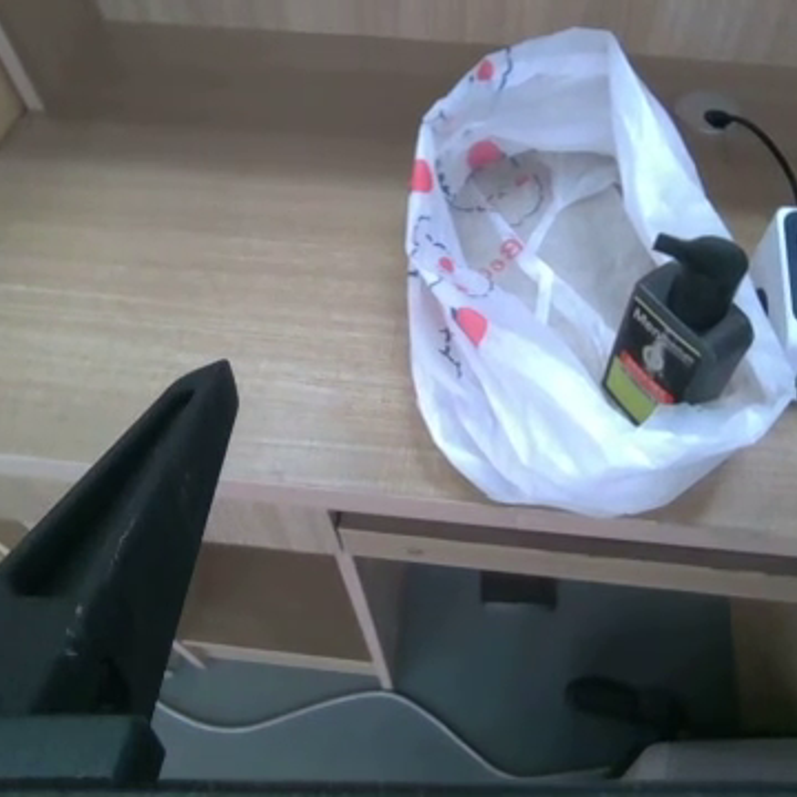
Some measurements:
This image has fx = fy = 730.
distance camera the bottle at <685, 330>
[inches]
Approximately 14.7 inches

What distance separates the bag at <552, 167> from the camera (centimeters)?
Approximately 56.0 centimeters

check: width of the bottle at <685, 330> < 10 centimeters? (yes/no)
Yes

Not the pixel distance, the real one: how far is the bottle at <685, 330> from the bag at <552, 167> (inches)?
Approximately 9.5 inches

